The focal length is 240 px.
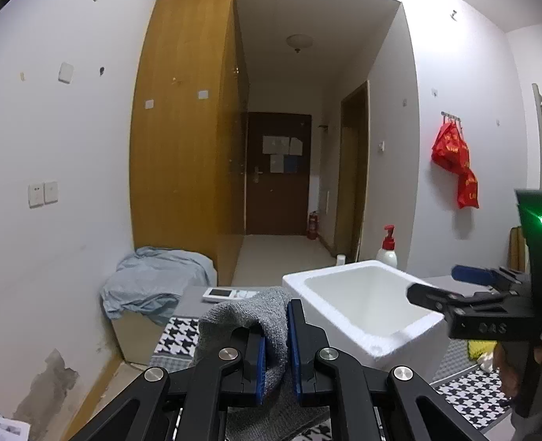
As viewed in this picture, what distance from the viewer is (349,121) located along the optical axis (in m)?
2.69

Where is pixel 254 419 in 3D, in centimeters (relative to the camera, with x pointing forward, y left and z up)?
(7.7, 0.8, -8.3)

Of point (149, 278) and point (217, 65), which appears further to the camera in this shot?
point (217, 65)

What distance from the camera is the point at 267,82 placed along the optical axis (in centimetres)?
360.0

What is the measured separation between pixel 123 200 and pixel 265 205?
284.7cm

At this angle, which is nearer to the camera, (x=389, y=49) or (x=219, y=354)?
(x=219, y=354)

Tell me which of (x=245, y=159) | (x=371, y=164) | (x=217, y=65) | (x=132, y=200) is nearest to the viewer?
(x=217, y=65)

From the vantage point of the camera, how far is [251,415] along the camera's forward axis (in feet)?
0.26

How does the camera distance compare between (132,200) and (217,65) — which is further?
(132,200)

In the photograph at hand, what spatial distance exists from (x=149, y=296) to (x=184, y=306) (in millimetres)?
638

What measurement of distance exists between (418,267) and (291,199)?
275.2 cm

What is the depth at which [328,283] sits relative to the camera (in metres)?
0.32

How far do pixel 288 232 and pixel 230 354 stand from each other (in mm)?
4080

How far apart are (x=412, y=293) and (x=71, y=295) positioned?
4.018ft

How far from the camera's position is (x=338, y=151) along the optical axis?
3.00 m

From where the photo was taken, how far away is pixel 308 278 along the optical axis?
0.31 metres

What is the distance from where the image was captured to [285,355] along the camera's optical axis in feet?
0.29

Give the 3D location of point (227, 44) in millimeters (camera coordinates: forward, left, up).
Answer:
(1352, 309, 1242)

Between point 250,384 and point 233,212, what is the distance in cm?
236.8

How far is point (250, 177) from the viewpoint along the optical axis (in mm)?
3951

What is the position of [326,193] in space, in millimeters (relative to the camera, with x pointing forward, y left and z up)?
(3509, -815, 408)

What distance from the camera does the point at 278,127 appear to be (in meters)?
3.81

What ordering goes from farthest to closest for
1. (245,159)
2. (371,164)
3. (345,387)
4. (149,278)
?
(245,159)
(371,164)
(149,278)
(345,387)
